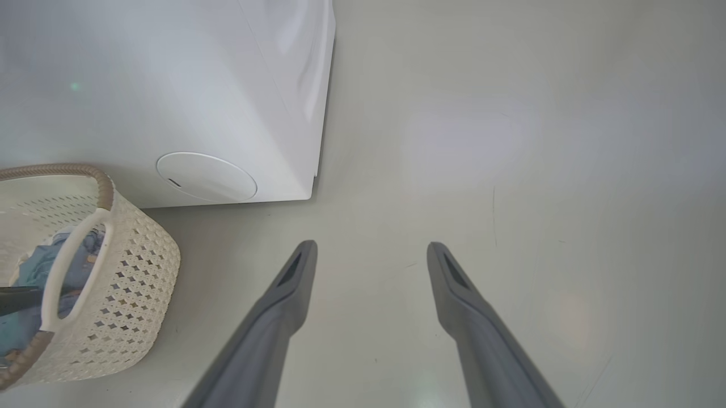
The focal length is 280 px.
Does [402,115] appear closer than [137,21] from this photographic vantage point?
No

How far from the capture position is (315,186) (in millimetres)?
402

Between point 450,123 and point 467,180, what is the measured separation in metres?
0.104

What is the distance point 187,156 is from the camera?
283 millimetres

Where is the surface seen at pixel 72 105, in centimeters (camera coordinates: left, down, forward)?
(24.1, -8.1, 22.2)

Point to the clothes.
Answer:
(33, 272)

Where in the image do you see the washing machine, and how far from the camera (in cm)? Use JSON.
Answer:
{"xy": [142, 84], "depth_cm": 20.5}

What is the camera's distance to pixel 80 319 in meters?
0.228

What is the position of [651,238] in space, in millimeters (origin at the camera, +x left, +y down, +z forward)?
(-331, 42, 306)

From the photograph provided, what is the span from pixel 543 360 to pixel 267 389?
311 mm

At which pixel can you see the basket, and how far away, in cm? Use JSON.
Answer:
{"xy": [130, 255], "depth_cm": 28.2}

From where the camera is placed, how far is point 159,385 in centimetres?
30.3

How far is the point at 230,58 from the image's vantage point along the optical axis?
7.51 inches

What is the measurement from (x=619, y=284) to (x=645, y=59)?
40.6cm

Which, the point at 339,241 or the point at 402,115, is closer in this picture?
the point at 339,241

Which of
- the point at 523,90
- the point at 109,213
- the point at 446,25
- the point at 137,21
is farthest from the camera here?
the point at 446,25

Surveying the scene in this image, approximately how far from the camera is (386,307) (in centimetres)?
31.1

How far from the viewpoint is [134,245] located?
288 mm

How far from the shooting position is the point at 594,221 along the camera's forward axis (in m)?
0.325

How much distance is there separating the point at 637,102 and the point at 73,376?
75.5 centimetres
